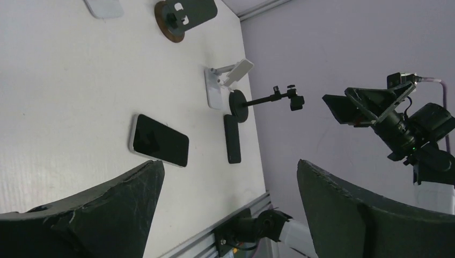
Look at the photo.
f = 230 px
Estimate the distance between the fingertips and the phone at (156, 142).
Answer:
It measures 31.3 cm.
